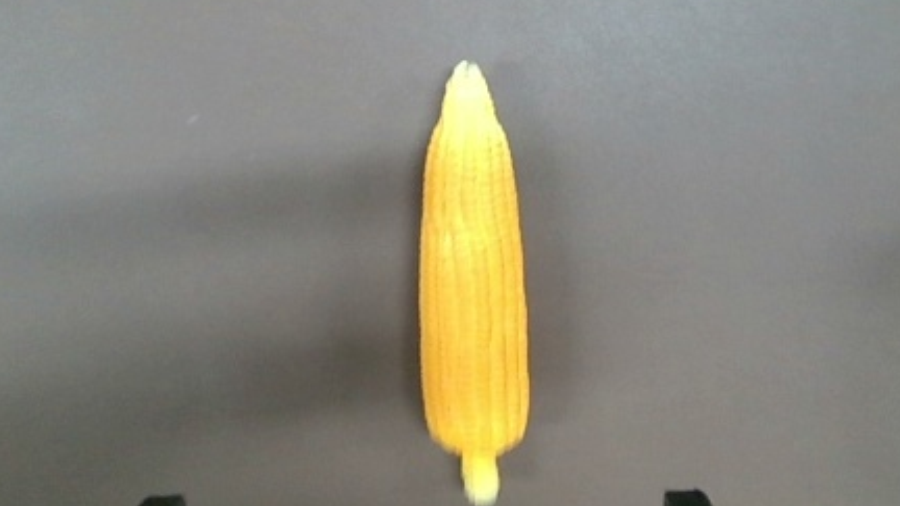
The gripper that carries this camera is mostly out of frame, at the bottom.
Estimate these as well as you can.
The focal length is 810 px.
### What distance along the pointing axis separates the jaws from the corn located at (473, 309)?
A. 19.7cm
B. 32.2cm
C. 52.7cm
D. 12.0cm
A.

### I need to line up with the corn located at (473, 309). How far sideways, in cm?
right by 0.9cm

